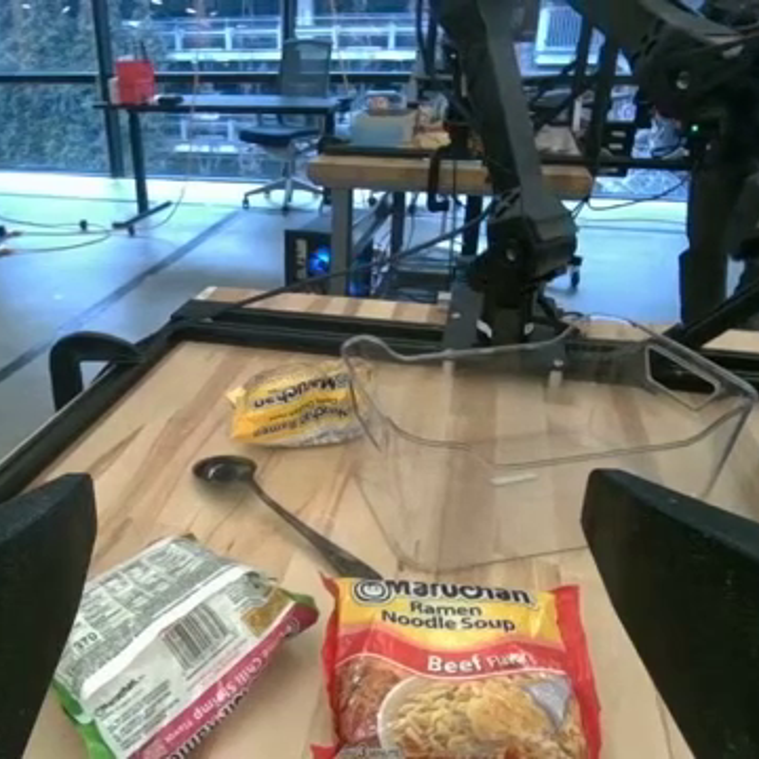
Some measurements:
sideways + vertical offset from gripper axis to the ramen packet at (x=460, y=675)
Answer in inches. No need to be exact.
right: 3 inches, down: 7 inches
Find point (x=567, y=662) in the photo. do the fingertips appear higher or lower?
higher
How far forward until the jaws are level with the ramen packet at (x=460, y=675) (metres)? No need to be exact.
approx. 0.16 metres
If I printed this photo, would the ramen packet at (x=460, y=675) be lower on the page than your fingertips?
yes
